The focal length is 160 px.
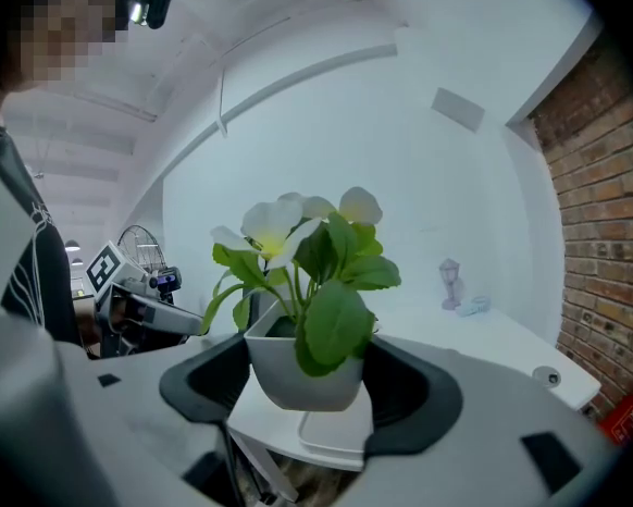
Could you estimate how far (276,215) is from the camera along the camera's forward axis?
99 mm

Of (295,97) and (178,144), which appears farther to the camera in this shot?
(178,144)

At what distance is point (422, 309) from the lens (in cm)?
57.7

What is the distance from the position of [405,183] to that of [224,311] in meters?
1.230

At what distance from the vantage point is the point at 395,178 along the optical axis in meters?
0.618

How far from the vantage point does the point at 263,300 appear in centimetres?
43.0

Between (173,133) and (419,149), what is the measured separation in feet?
6.829

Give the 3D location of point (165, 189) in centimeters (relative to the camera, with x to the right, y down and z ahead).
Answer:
(-149.7, -63.1, 120.7)

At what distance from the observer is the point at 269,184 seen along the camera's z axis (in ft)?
2.651

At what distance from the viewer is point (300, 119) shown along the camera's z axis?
0.727m

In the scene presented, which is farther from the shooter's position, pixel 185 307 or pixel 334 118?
pixel 185 307

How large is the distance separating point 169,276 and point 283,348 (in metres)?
1.138

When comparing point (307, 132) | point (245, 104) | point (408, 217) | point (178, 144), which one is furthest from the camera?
point (178, 144)

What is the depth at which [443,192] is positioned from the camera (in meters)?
0.556

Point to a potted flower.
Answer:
(307,363)

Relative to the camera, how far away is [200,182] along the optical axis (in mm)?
1001

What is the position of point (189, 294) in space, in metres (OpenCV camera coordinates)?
(-1.037, 0.343, 1.122)

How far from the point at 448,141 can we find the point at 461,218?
340 millimetres
